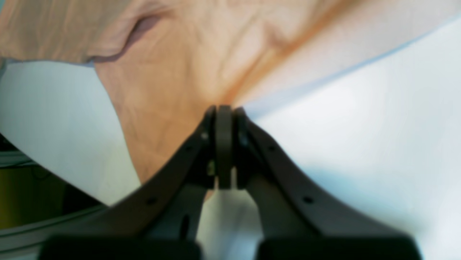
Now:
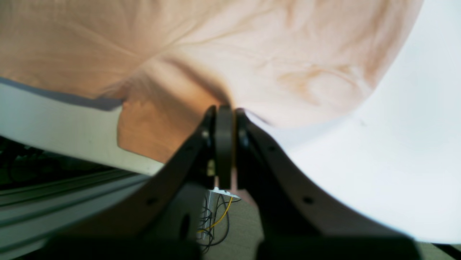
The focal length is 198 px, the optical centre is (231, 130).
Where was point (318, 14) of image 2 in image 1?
out of view
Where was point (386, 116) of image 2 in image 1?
out of view
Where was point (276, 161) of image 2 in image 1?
on the gripper
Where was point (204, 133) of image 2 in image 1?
on the gripper
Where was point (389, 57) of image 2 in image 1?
out of view
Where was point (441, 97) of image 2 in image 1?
out of view
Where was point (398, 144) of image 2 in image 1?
out of view
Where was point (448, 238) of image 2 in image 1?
out of view
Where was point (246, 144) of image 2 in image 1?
on the gripper
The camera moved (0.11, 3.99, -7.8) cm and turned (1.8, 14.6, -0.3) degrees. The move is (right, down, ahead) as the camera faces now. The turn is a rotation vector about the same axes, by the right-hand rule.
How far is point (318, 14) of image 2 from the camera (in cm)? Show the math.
Match in image 1: out of view, so can't triangulate
Depth by eye ≈ 15.7 cm
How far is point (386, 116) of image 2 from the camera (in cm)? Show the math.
Match in image 1: out of view, so can't triangulate
Depth by eye ≈ 16.3 cm
